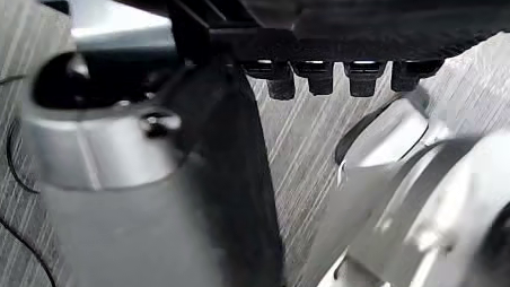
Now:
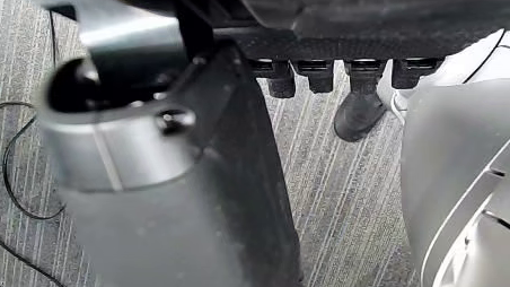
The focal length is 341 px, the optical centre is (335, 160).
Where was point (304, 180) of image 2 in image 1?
[296, 199]
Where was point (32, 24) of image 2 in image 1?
hidden
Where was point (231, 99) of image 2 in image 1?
on the gripper
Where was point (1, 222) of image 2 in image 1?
out of view
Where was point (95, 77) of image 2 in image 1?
on the gripper
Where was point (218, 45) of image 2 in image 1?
on the gripper
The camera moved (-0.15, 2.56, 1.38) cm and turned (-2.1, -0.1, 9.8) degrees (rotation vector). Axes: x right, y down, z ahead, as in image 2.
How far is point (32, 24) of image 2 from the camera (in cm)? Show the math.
Match in image 1: hidden, so can't triangulate
Estimated depth ~ 60.4 cm
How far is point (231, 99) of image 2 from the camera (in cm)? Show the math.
Match in image 1: it moves with the camera, so can't triangulate
Estimated depth ~ 5.4 cm
